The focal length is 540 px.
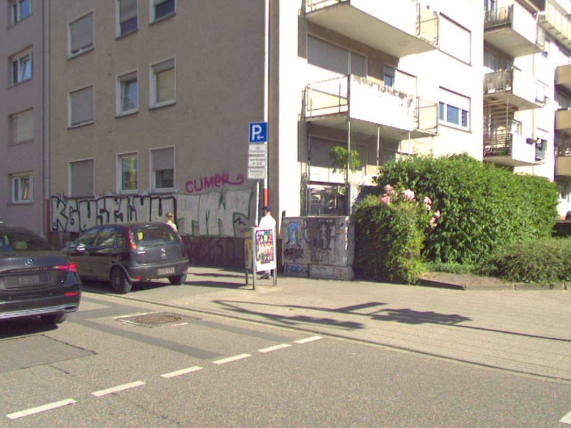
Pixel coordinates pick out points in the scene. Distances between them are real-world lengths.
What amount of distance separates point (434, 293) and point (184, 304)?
15.5 ft

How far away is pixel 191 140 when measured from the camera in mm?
16253

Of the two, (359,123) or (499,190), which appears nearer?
(499,190)

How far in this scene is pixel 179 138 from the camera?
16697mm

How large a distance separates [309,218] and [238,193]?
116 inches

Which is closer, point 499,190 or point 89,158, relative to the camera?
point 499,190

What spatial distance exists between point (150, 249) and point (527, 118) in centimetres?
2500

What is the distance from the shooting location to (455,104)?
2181cm

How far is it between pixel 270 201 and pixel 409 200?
3.79 m

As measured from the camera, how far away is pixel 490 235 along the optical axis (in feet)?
42.1

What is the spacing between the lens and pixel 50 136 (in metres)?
22.7

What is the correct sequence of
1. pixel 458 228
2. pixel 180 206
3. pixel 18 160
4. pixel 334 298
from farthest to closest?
pixel 18 160, pixel 180 206, pixel 458 228, pixel 334 298

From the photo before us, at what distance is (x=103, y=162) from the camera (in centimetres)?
1977

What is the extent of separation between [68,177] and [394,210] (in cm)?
1511

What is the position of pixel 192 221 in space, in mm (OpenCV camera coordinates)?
(-2836, 211, 16280)

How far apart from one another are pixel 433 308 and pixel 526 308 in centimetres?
153

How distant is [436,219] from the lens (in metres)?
11.7

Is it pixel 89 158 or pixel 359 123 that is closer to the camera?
pixel 359 123

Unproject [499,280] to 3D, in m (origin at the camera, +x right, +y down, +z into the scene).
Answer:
(4.35, 1.32, 11.00)

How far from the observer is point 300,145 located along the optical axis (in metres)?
14.5

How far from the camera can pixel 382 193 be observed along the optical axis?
1337 centimetres

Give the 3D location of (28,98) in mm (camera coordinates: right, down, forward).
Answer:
(-11583, -5079, 24083)

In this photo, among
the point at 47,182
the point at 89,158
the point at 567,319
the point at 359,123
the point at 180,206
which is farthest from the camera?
the point at 47,182
